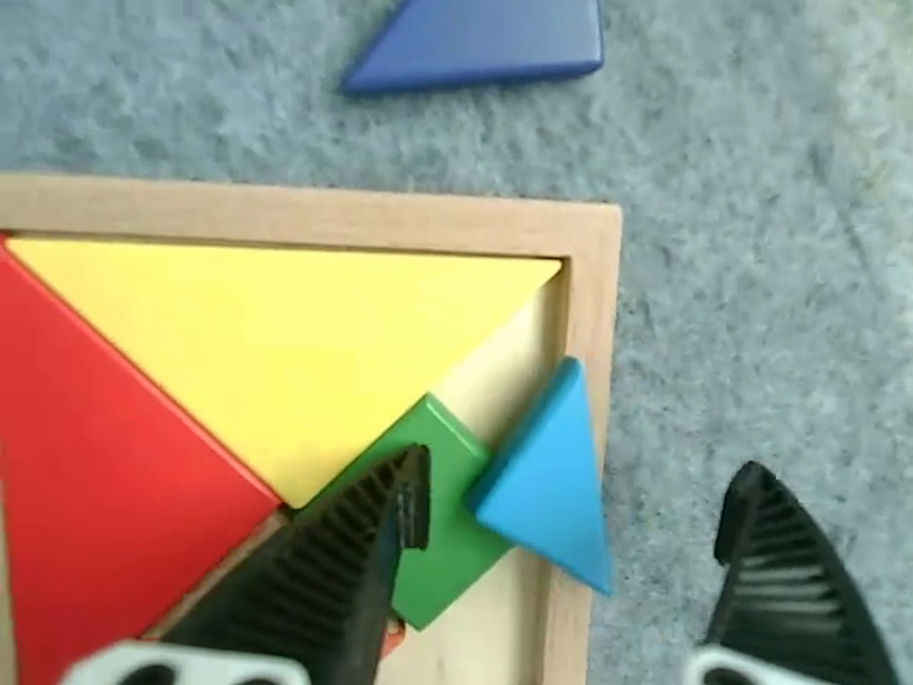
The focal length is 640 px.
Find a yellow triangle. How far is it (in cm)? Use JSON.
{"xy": [287, 344], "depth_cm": 11.6}
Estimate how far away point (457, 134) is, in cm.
12.4
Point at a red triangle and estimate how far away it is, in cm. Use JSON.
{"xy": [100, 487], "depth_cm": 11.6}
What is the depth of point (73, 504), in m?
0.116
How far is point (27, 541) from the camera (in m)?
0.116
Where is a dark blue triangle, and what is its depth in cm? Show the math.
Position in the image: (478, 40)
Opposite edges: (362, 50), (601, 29)
Size in the image = sqrt((601 - 362)**2 + (50 - 29)**2) = 240 px
Real size ~ 4.3 cm
Distance = focal length * real size / size in the image = 640 * 4.3 / 240 = 11.5 cm
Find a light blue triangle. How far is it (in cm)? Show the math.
Position in the image: (549, 478)
Opposite edges: (470, 490), (599, 474)
Size in the image = sqrt((599 - 470)**2 + (490 - 474)**2) = 130 px
Real size ~ 2.5 cm
Distance = focal length * real size / size in the image = 640 * 2.5 / 130 = 12.3 cm
